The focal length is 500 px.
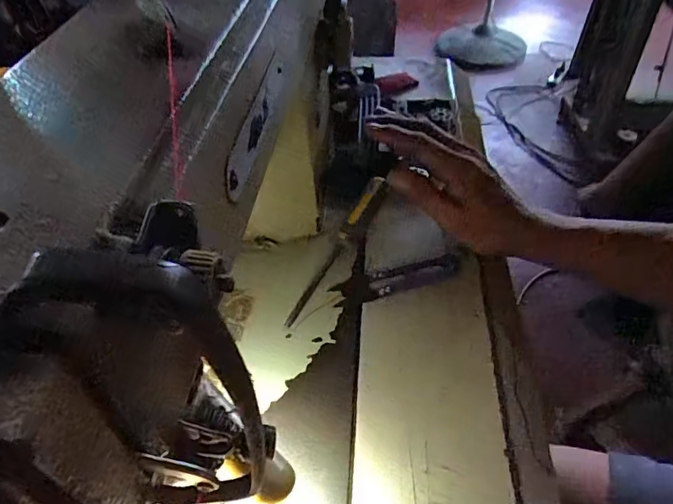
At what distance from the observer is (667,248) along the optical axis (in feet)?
1.321

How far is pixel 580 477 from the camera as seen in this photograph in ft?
1.429

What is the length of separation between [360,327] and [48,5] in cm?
35.4

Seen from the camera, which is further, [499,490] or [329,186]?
[329,186]

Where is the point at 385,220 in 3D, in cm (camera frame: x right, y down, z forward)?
(4.0, -2.6, 40.6)

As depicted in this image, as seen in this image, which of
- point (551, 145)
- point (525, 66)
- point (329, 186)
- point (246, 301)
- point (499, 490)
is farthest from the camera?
point (525, 66)

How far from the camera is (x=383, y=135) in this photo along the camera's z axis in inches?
15.89

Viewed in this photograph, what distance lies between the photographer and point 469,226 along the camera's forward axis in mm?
400

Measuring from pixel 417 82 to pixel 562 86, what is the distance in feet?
6.352

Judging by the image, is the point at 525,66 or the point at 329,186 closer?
the point at 329,186

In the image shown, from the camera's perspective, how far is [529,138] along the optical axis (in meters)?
1.973

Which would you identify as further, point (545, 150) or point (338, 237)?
point (545, 150)

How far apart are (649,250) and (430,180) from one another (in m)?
0.191

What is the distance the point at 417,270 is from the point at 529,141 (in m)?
1.767

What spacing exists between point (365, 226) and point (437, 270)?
0.224ft

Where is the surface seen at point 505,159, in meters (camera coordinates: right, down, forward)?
(0.628, -0.344, 1.839)

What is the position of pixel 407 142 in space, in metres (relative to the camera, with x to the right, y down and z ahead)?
(0.057, -0.088, 0.398)

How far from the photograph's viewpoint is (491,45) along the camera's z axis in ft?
8.298

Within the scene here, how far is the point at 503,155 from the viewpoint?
6.072 ft

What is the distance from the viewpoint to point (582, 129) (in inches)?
72.67

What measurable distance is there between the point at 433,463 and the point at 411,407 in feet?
0.125

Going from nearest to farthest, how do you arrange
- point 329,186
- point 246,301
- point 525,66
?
1. point 246,301
2. point 329,186
3. point 525,66

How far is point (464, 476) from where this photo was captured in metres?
0.287
